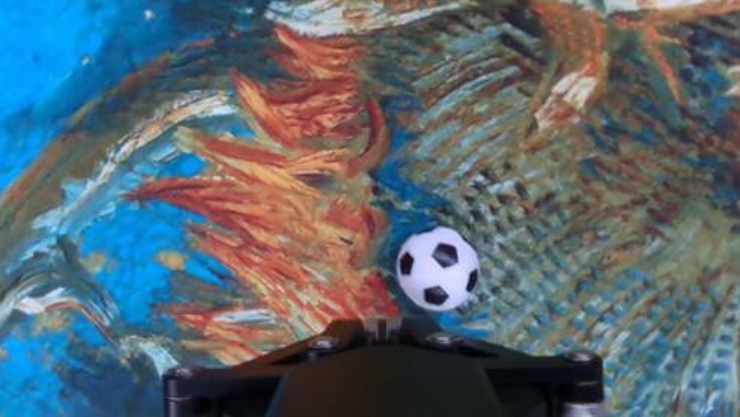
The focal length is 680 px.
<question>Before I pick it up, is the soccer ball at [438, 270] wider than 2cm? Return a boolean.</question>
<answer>true</answer>
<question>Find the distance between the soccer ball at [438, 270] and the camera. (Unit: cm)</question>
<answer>Around 27.6cm.</answer>
